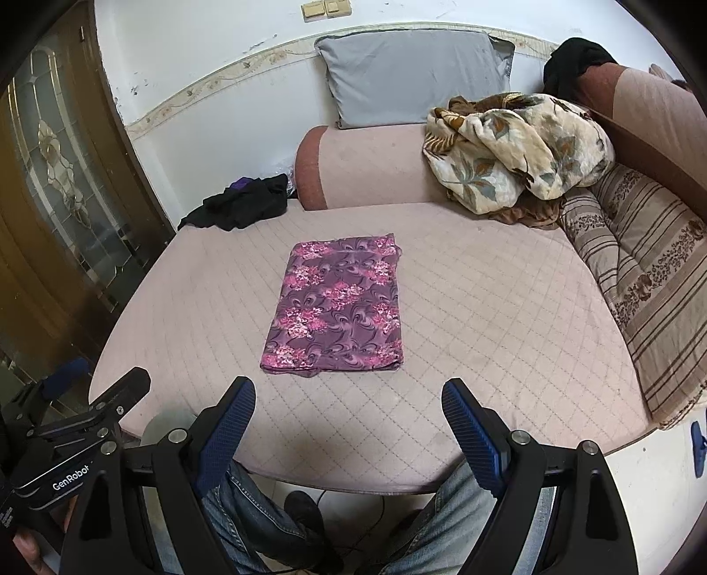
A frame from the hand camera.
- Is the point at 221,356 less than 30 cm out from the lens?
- no
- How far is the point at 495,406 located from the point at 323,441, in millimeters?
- 246 mm
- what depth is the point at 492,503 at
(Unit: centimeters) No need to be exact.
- 20 cm
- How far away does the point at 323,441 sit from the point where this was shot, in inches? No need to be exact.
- 13 in
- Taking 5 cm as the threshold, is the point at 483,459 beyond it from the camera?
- yes
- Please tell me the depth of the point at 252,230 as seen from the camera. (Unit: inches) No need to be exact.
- 30 in
